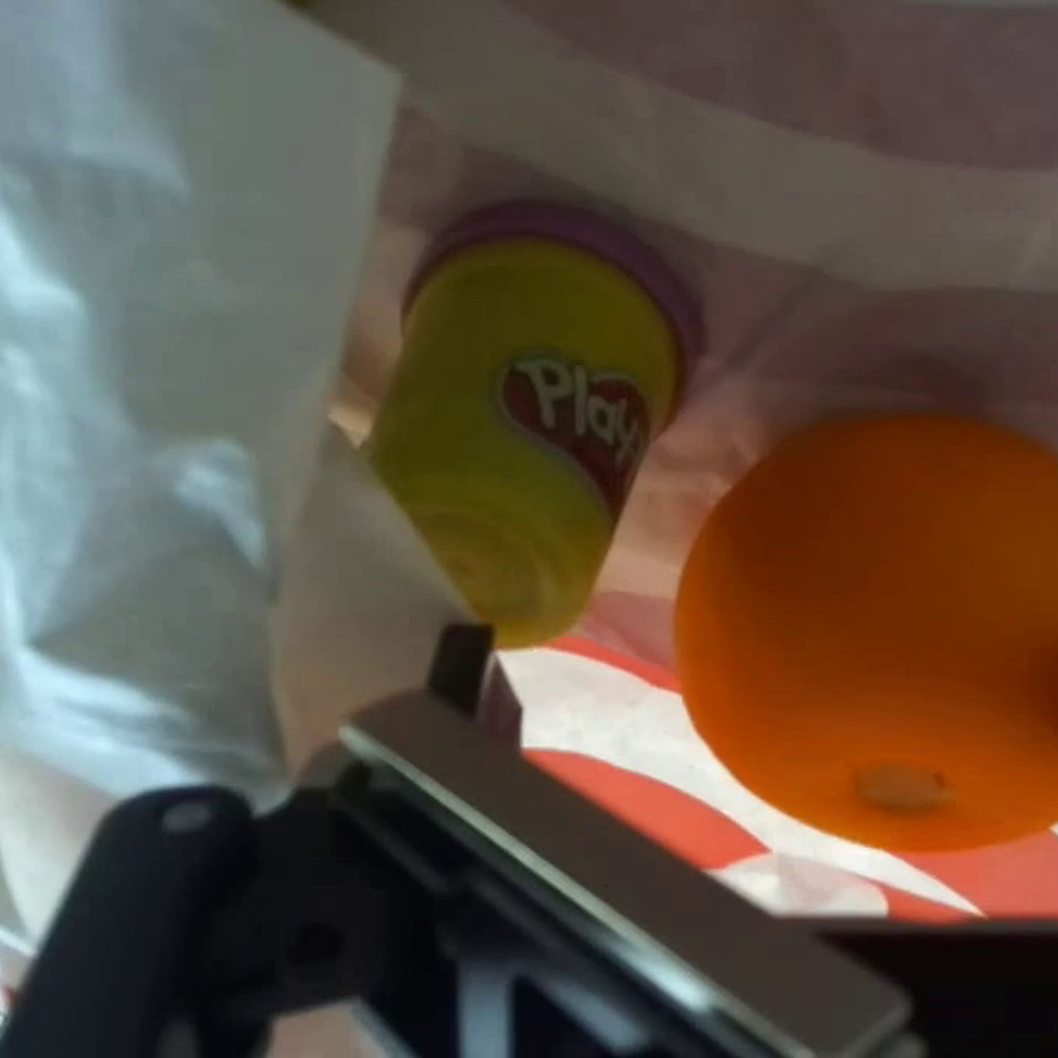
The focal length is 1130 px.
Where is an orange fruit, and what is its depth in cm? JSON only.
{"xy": [899, 608], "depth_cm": 15.7}
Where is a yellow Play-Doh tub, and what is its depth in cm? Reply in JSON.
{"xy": [528, 432], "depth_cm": 15.4}
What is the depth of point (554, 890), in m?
0.087
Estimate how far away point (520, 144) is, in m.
0.166
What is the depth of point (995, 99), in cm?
14.5
